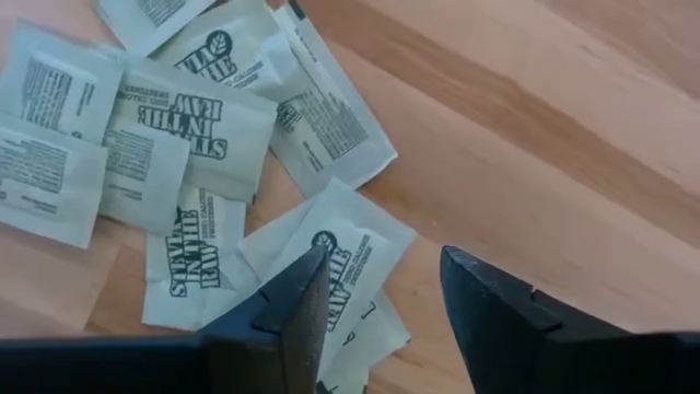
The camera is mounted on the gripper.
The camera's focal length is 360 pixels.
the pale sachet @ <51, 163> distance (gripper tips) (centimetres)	11.5
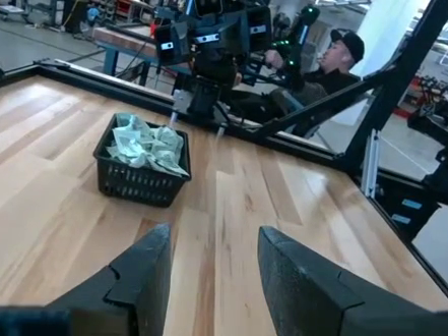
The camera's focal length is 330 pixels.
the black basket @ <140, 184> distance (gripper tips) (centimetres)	28.0
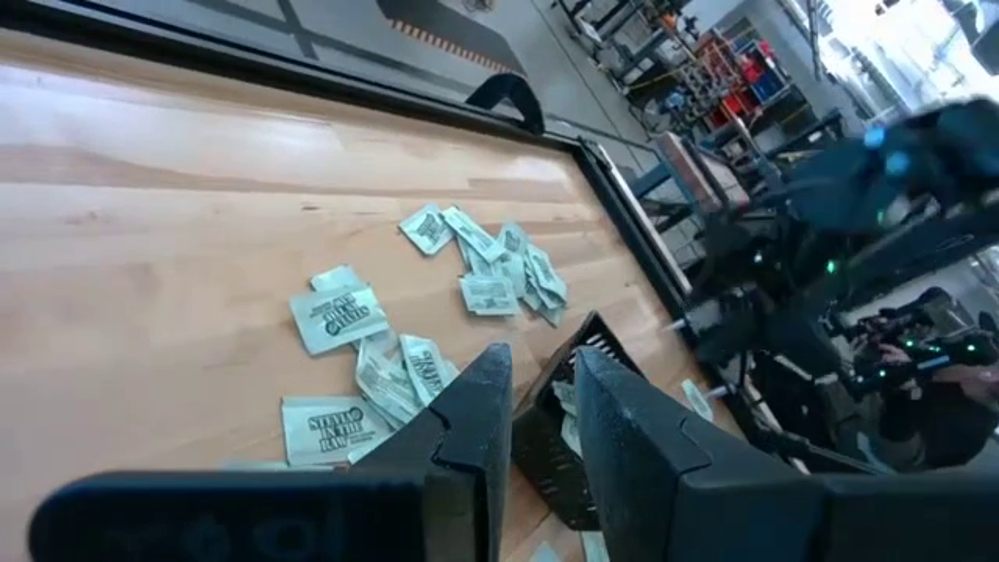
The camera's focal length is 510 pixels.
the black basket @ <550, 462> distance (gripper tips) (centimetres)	24.3
